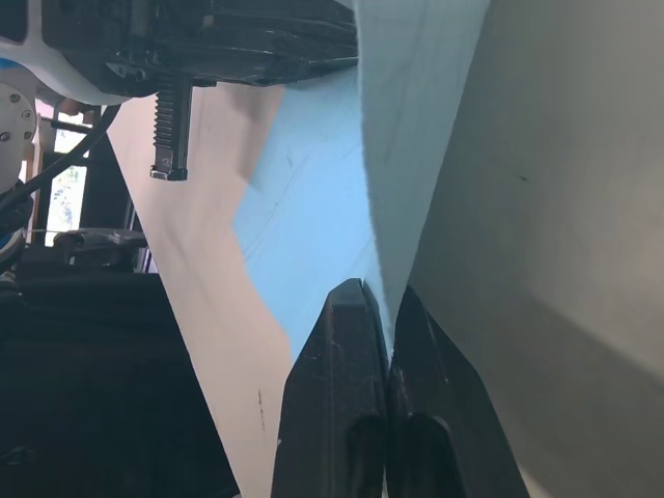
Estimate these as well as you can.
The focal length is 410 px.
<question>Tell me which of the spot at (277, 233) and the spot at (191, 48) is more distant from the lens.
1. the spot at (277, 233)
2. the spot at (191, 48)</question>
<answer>1</answer>
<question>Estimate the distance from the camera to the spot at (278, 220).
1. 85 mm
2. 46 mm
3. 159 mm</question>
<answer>3</answer>
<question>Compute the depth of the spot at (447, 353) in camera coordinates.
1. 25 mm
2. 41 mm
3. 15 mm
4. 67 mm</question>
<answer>4</answer>
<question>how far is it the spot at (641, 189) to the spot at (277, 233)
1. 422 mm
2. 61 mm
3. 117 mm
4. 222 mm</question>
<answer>3</answer>
